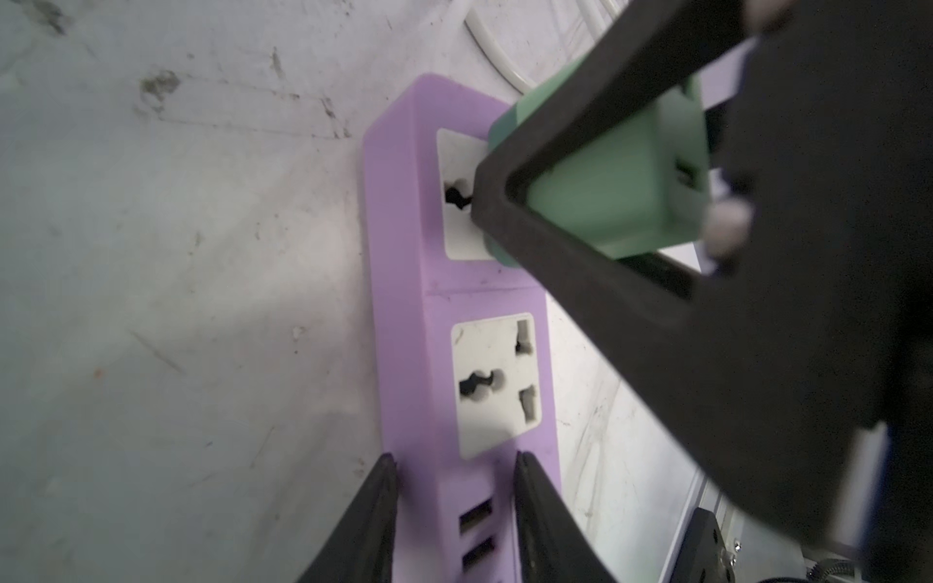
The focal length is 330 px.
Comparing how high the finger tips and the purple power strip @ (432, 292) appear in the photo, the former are lower.
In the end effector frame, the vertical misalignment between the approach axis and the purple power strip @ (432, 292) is 47 mm up.
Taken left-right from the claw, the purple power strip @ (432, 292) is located 6 mm to the left.
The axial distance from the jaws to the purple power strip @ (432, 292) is 16 mm.
